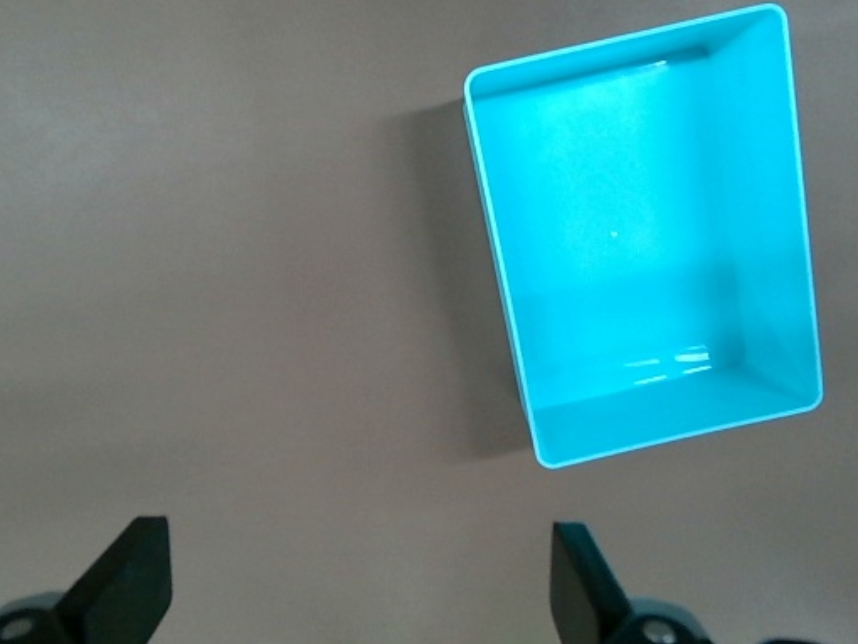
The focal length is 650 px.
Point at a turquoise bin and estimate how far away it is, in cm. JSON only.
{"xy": [638, 160], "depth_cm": 58.7}
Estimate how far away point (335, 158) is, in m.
0.580
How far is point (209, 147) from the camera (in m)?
0.575
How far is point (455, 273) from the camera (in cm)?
60.3
